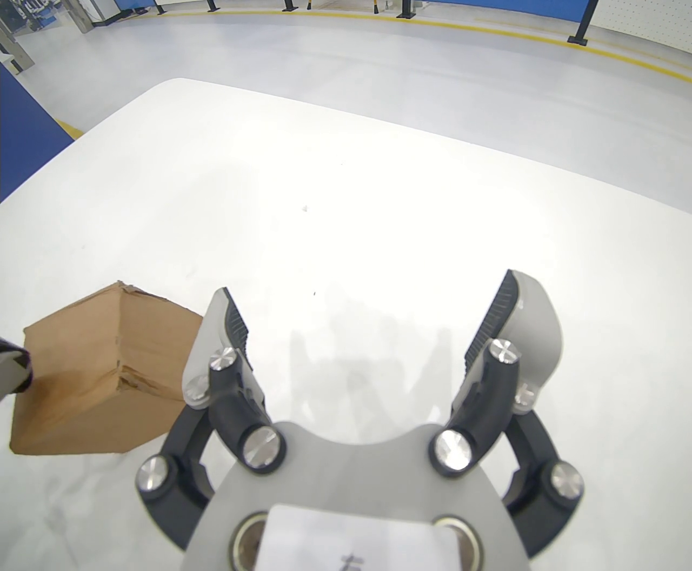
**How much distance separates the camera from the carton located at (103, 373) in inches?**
5.0 inches

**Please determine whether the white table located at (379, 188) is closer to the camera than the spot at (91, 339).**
no

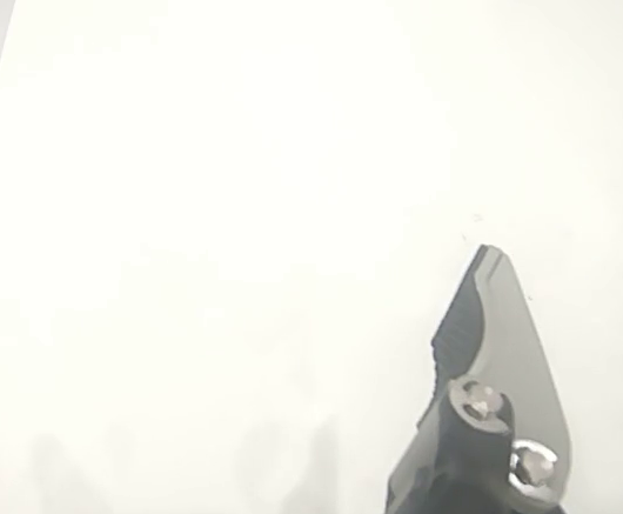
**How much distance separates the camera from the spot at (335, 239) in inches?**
12.4 inches

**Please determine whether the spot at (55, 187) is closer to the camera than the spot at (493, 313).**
no

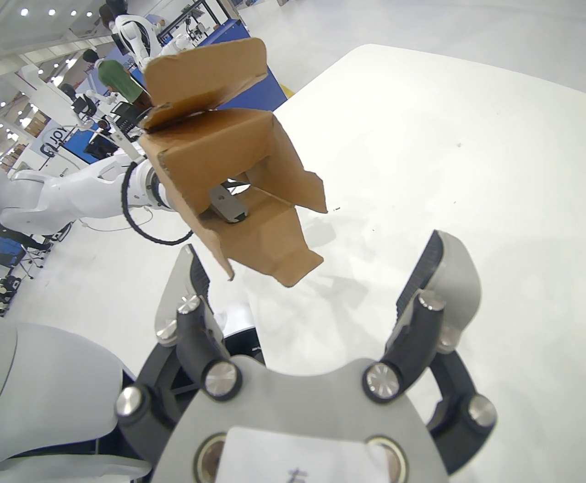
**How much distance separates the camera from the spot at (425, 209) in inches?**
12.0 inches

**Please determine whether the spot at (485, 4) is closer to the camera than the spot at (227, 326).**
no

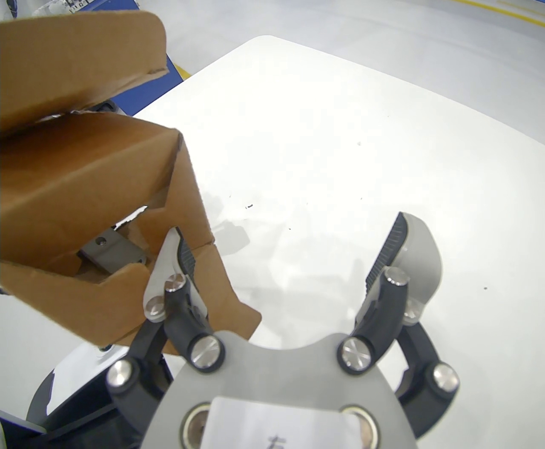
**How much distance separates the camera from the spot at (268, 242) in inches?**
11.5 inches

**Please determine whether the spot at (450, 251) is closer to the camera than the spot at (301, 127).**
yes

